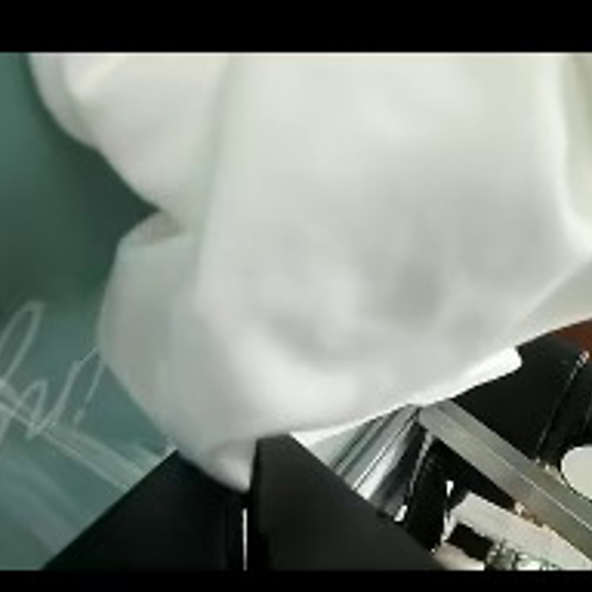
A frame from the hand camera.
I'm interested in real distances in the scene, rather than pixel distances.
range the spot at <60, 152> to the spot at <20, 374>: 0.048 meters.
the spot at <442, 491> depth value: 0.562 meters.
the spot at <445, 534> z distance from camera: 0.572 meters.
